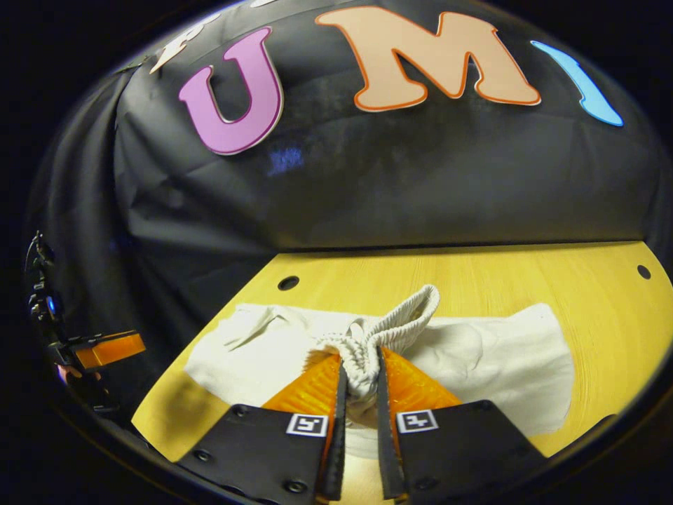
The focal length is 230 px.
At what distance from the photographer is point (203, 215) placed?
1.700 feet

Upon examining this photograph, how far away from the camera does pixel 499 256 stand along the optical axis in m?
0.393

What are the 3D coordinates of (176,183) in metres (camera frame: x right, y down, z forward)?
(-0.415, -0.201, 0.442)

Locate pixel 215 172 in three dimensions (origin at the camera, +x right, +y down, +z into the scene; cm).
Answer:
(-28.4, -21.0, 43.7)

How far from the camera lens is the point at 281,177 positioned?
0.439 m

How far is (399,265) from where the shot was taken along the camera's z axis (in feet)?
1.579

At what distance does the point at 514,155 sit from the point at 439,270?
31.0cm

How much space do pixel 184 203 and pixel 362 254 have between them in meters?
0.497

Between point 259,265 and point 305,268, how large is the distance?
0.154m

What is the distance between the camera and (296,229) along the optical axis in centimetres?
52.7

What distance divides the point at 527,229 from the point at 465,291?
0.228 meters

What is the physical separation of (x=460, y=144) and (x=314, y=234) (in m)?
0.384

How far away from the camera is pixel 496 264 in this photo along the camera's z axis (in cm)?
37.4

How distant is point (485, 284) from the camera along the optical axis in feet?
1.121

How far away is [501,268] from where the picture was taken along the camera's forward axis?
35.8 centimetres

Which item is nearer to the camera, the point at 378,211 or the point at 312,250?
the point at 378,211

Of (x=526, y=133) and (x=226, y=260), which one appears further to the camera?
(x=226, y=260)

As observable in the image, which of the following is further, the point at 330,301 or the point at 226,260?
the point at 226,260

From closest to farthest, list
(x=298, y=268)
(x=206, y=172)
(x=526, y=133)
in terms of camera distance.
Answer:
(x=526, y=133) < (x=206, y=172) < (x=298, y=268)

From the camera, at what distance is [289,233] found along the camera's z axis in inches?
21.31

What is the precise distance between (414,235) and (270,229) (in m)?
0.343

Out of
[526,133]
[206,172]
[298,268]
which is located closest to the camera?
[526,133]

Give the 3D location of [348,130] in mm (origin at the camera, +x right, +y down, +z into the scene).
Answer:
(16, -250, 350)
